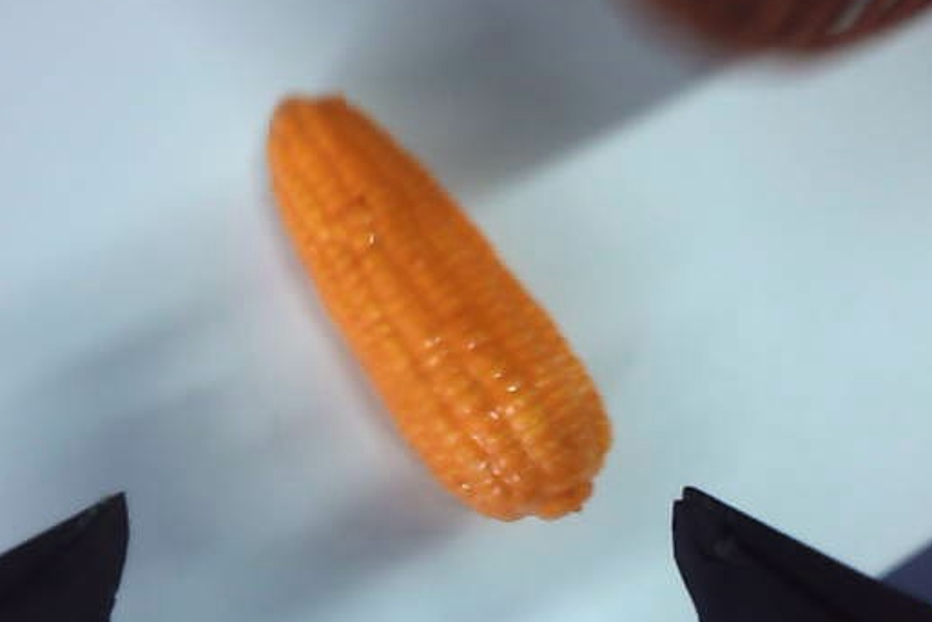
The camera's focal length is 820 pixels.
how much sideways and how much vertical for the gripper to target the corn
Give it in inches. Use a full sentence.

Lining the jaws up with the corn requires a translation of 0.3 inches right and 0.2 inches up.

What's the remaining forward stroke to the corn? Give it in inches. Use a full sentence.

The gripper's remaining advance to be level with the corn is 2.9 inches.

